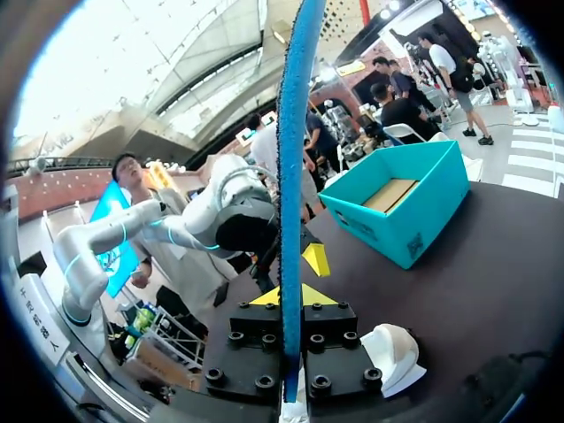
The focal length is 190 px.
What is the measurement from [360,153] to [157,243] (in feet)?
14.869

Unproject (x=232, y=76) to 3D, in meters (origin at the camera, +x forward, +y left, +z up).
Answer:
(4.797, 1.705, 4.427)

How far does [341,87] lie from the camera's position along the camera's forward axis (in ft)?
15.853

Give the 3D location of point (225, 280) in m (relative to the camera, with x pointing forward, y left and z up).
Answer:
(0.962, 0.322, -0.386)

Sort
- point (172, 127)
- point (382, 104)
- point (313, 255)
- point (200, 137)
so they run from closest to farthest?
1. point (313, 255)
2. point (382, 104)
3. point (172, 127)
4. point (200, 137)

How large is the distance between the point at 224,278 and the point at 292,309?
1023 mm

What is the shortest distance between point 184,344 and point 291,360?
7.522 feet

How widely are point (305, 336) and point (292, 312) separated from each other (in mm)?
18

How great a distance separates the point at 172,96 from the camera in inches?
160.47

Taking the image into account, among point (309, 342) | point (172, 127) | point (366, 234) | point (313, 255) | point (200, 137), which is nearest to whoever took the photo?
point (309, 342)

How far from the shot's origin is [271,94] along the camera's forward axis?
5979 millimetres

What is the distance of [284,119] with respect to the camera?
5.3 cm

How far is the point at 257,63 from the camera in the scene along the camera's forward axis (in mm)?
4689

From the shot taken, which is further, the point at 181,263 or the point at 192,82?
the point at 192,82

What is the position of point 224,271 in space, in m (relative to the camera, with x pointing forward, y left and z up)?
(0.983, 0.329, -0.334)

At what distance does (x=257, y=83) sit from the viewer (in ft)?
16.938

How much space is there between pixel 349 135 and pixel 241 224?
4.732 metres

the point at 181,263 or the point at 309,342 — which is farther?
the point at 181,263

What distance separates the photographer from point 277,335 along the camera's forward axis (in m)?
0.066

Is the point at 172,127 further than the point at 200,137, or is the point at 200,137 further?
the point at 200,137

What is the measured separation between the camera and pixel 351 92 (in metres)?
4.769

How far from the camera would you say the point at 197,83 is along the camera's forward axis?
4284mm

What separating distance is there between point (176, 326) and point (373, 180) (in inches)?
92.46
